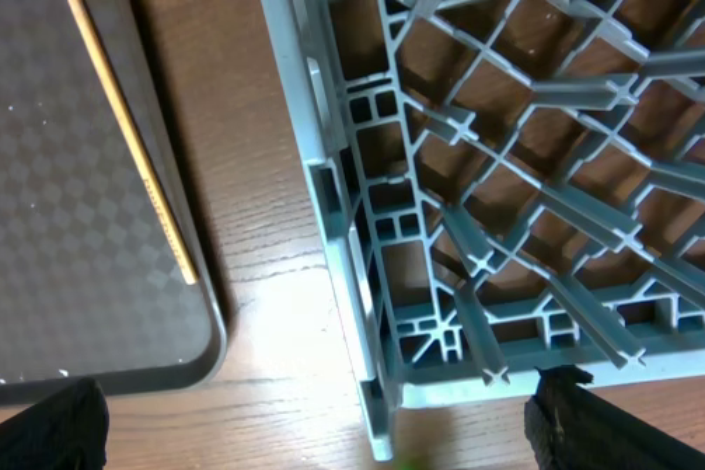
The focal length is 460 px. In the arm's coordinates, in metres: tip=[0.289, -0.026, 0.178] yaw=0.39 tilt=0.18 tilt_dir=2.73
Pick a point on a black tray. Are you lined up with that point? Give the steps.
Black tray: pixel (28, 296)
Where the gripper would land: (338, 271)
Error right in the picture ≈ -0.229 m
Error up in the picture ≈ -0.068 m
Picture right, in the arm's axes = (cos(yaw), sin(yaw)) = (cos(0.39), sin(0.39)) = (0.925, 0.380)
Picture up, in the arm's axes = (-sin(yaw), cos(yaw)) = (-0.380, 0.925)
Move = error right · picture right + error up · picture up = -0.229 · (0.925, 0.380) + (-0.068) · (-0.380, 0.925) = (-0.186, -0.150) m
Target = tip + move = (0.289, -0.026) + (-0.186, -0.150) = (0.103, -0.176) m
Distance to move = √((-0.186)² + (-0.150)²) = 0.239 m
Lined up (within 0.02 m)? 0.239 ≥ 0.02, so no
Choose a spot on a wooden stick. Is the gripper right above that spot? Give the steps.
Wooden stick: pixel (135, 138)
Where the gripper would land: (338, 271)
Error right in the picture ≈ -0.131 m
Error up in the picture ≈ 0.044 m
Picture right, in the arm's axes = (cos(yaw), sin(yaw)) = (cos(0.39), sin(0.39)) = (0.925, 0.380)
Picture up, in the arm's axes = (-sin(yaw), cos(yaw)) = (-0.380, 0.925)
Move = error right · picture right + error up · picture up = -0.131 · (0.925, 0.380) + 0.044 · (-0.380, 0.925) = (-0.138, -0.009) m
Target = tip + move = (0.289, -0.026) + (-0.138, -0.009) = (0.151, -0.035) m
Distance to move = √((-0.138)² + (-0.009)²) = 0.138 m
Lined up (within 0.02 m)? 0.138 ≥ 0.02, so no
